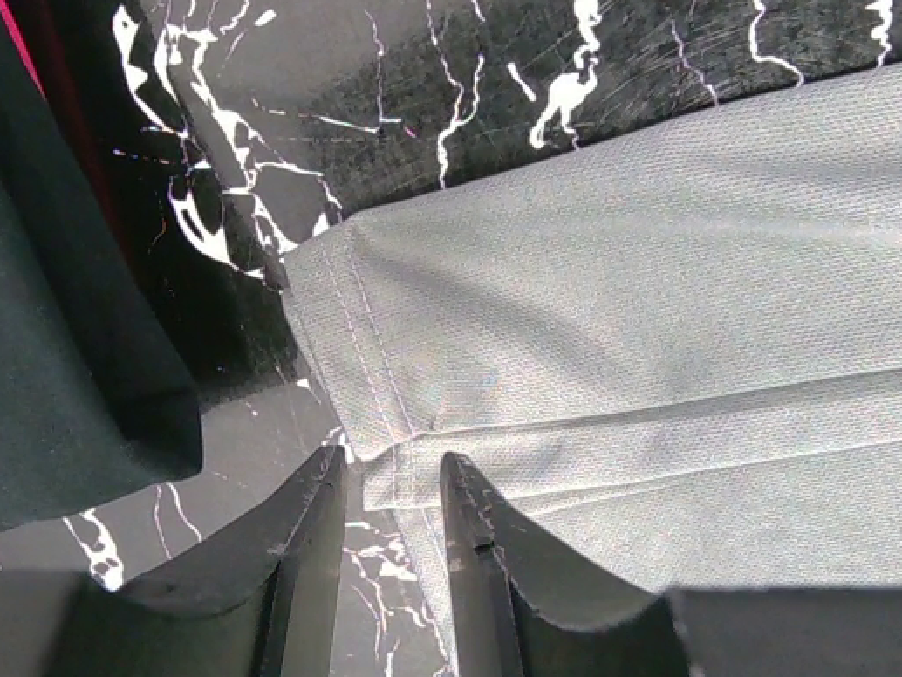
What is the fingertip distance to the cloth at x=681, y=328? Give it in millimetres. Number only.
94
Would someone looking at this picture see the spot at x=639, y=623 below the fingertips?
yes
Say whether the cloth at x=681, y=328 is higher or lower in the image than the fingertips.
higher
